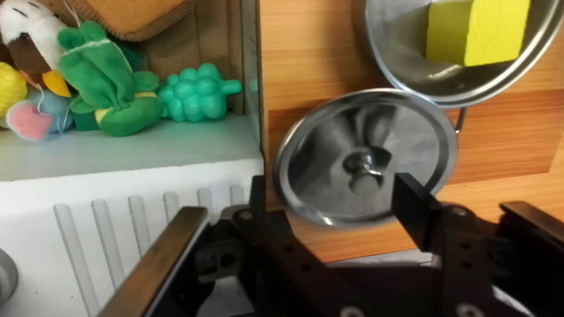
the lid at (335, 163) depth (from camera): 18.3 centimeters
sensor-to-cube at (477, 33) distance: 14.4 centimeters
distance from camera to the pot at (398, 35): 16.2 centimeters
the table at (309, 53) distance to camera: 16.8 centimeters
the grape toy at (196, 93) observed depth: 22.6 centimeters
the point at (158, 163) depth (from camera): 17.8 centimeters
